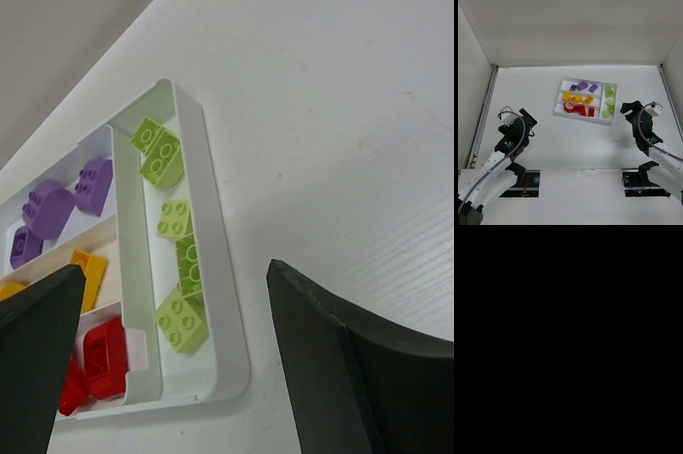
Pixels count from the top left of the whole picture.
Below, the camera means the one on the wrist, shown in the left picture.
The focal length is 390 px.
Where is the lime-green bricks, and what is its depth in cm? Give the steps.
Pixel: (174, 219)
Endpoints: (174, 201), (174, 239)
Span in the image = 239 - 201 = 38 px
Real span ≈ 3.3 cm
Distance = focal length × real span / span in the image = 390 × 3.3 / 38 = 33.9 cm
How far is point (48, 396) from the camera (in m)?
0.112
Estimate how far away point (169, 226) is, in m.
0.319
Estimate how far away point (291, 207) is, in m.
0.281
